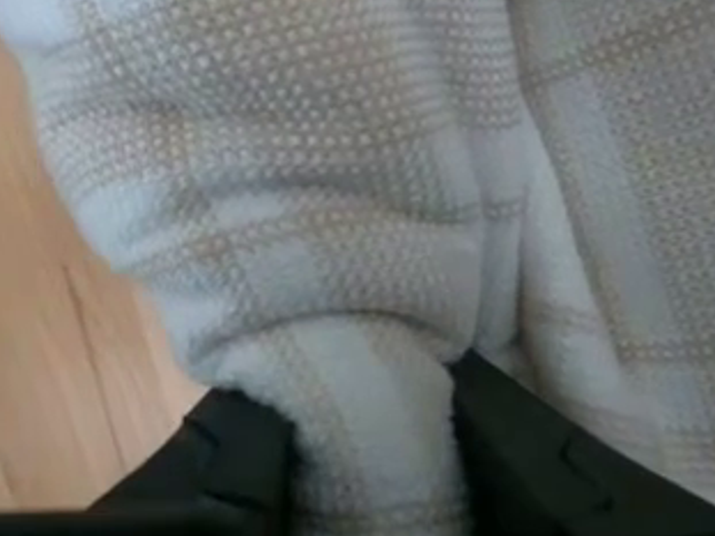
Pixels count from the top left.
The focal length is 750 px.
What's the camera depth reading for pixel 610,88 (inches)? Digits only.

3.9

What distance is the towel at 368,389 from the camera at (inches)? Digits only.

3.1

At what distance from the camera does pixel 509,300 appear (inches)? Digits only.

4.2

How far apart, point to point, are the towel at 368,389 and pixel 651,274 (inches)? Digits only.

1.8

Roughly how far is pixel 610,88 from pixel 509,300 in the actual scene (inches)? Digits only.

1.2

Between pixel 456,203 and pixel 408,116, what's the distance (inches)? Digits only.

0.5

